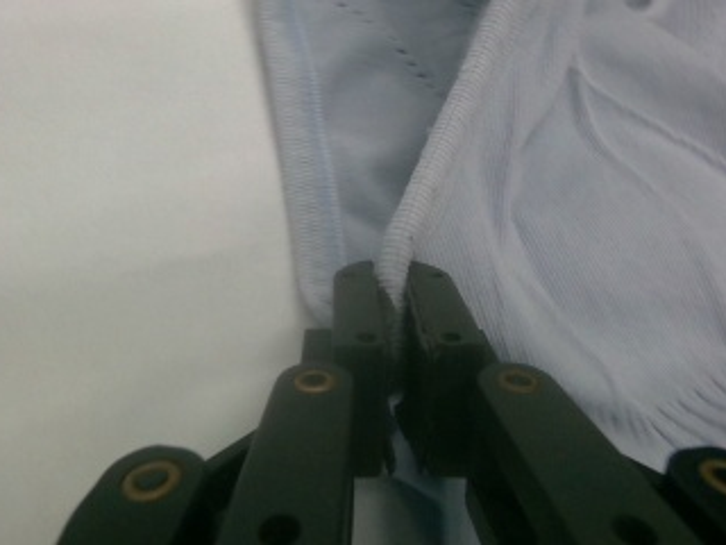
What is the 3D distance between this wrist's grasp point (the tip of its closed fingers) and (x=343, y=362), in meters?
0.038

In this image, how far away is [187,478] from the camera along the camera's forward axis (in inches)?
2.16

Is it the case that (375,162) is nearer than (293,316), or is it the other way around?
(293,316)

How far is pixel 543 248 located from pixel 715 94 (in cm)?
11.1

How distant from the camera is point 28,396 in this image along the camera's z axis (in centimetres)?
9.3

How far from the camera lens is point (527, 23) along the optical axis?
17.2 cm

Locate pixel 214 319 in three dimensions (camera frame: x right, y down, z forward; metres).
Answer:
(-0.034, 0.011, 0.112)

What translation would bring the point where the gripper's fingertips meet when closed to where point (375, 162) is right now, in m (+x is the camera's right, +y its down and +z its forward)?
(-0.001, -0.035, 0.009)

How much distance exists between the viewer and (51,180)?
10.7 cm

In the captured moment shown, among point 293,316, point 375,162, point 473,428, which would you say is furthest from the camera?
point 375,162

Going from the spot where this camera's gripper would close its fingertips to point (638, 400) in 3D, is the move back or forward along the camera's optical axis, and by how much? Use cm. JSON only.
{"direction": "forward", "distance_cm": 2.6}

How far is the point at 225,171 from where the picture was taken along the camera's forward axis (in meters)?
0.123

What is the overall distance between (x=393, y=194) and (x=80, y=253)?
7.3 cm

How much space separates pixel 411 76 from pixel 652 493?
12.1 cm

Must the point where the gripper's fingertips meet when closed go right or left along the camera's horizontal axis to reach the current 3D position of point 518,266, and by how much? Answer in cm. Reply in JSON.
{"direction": "right", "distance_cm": 4.0}

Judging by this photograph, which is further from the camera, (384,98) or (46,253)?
(384,98)

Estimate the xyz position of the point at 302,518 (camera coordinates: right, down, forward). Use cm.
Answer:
(-0.6, 2.5, 4.9)

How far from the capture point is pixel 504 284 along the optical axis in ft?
0.447

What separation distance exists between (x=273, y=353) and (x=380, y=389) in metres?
0.040

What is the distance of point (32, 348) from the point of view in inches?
3.78

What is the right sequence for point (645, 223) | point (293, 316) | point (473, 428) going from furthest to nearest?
point (645, 223) → point (293, 316) → point (473, 428)

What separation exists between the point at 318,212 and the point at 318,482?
6.5 centimetres

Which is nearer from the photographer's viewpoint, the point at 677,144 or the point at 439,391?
the point at 439,391

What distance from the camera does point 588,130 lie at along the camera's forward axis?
0.174 metres

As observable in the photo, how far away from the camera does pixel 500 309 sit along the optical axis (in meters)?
0.132

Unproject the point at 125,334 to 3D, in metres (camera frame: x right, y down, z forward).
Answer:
(-0.051, 0.013, 0.104)

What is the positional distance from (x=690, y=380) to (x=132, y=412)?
0.155 metres
